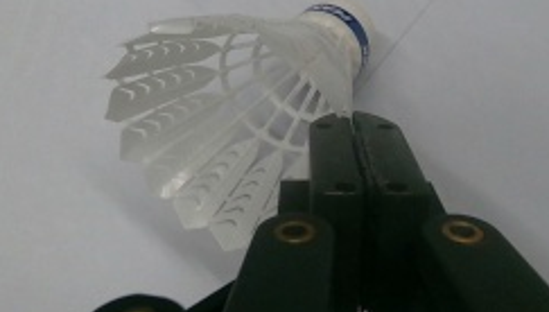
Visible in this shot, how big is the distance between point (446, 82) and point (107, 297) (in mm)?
123

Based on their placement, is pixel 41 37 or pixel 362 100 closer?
pixel 362 100

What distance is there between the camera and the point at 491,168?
14.2 cm

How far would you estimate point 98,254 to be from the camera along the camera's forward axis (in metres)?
0.154

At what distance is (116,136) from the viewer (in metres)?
0.169

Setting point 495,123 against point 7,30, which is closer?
point 495,123

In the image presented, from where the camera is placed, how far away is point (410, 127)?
15.2 centimetres

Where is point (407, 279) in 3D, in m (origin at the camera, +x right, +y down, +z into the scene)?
(0.022, 0.020, 0.079)

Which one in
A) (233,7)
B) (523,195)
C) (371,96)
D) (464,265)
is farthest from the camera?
(233,7)

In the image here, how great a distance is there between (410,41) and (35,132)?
133 millimetres

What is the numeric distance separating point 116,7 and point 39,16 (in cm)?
3.1

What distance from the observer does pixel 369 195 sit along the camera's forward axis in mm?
81

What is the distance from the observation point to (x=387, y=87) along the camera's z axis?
15.8 centimetres

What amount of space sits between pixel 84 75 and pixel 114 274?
74 mm

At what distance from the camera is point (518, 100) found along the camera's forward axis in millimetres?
149

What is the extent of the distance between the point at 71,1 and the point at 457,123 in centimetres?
15.3

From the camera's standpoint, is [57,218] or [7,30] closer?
[57,218]

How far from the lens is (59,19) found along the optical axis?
19.4cm

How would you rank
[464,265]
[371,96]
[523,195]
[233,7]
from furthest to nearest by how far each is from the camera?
1. [233,7]
2. [371,96]
3. [523,195]
4. [464,265]

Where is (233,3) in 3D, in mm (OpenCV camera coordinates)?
(-15, -57, 182)

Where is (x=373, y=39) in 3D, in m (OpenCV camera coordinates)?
(0.034, -0.040, 0.166)

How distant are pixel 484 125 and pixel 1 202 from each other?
0.516 feet

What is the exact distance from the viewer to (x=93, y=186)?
164 millimetres
